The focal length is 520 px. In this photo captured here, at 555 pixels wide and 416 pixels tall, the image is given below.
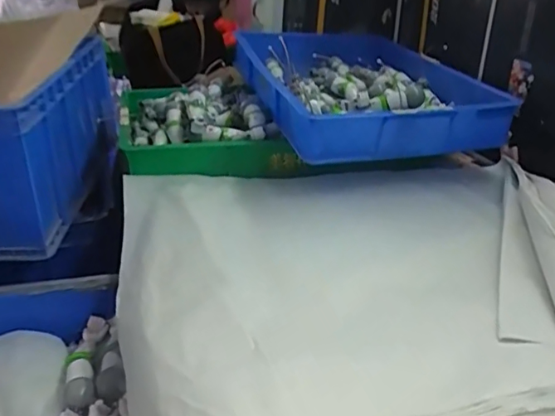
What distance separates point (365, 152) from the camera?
79.9 centimetres

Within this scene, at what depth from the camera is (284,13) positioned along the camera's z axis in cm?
132.9

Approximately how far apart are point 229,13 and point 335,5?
0.396 meters

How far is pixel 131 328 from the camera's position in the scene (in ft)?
1.954

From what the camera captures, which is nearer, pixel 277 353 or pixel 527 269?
pixel 277 353

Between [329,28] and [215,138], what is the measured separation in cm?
59.1

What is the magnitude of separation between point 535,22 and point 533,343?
59.6 centimetres

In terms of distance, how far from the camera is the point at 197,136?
0.886m

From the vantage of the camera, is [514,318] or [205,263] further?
[205,263]

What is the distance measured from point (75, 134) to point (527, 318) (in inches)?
31.09

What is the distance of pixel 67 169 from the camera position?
36.69 inches

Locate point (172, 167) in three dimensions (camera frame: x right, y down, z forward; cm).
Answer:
(-17.1, -6.6, 86.0)

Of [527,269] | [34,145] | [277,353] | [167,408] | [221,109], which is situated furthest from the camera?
[221,109]

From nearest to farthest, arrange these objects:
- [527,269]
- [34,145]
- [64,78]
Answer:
[527,269], [34,145], [64,78]

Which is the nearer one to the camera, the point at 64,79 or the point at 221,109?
the point at 64,79

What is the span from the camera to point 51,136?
817mm

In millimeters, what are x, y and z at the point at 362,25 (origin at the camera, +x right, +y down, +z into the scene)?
(217, -464, 1330)

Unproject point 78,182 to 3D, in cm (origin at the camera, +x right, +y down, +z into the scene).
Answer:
(-35.4, -4.5, 93.3)

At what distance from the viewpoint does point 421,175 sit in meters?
0.929

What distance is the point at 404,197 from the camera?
2.819 ft

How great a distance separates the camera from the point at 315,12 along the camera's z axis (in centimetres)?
136.0

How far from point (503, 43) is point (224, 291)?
2.320 ft

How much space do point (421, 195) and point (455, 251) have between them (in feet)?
0.458
